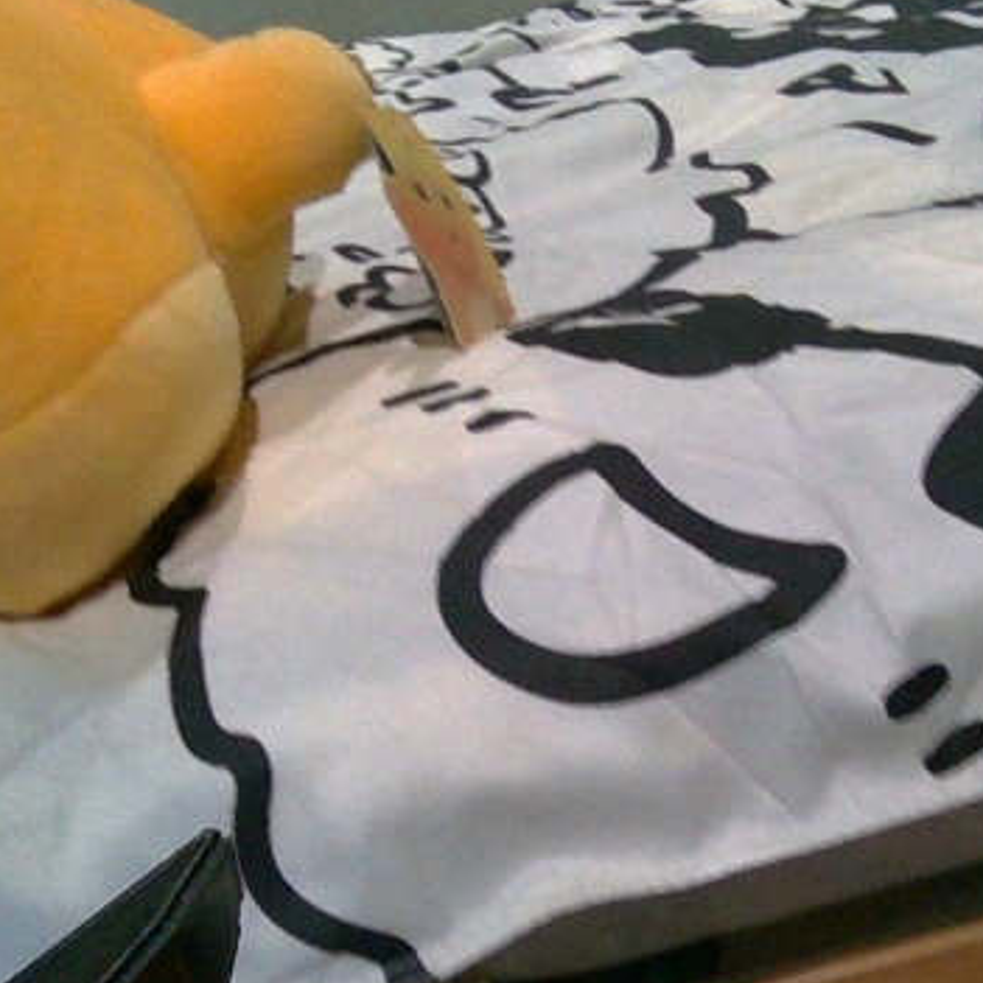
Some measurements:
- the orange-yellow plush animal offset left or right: Left 11 cm
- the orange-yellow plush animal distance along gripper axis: 13 cm
